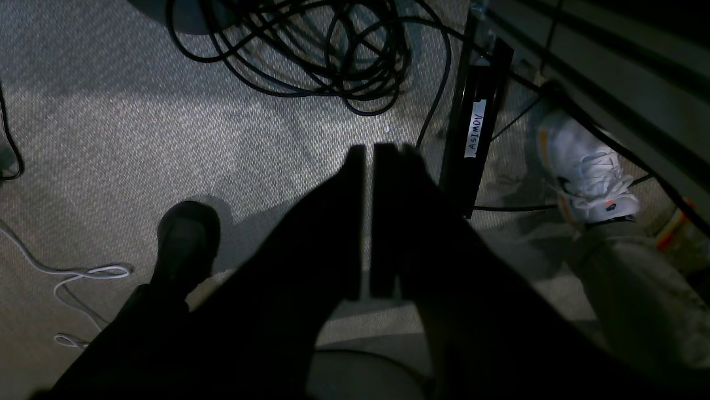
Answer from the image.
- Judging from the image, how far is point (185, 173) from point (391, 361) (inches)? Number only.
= 35.8
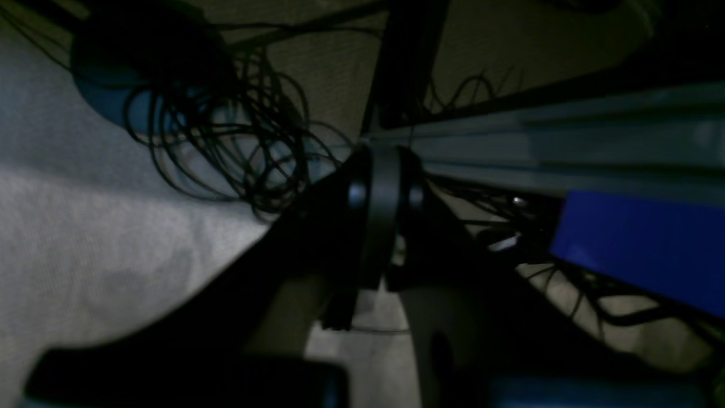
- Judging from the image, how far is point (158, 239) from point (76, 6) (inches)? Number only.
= 17.7
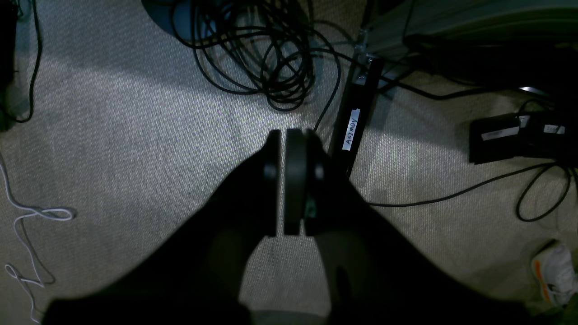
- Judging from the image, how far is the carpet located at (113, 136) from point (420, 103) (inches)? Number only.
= 36.4
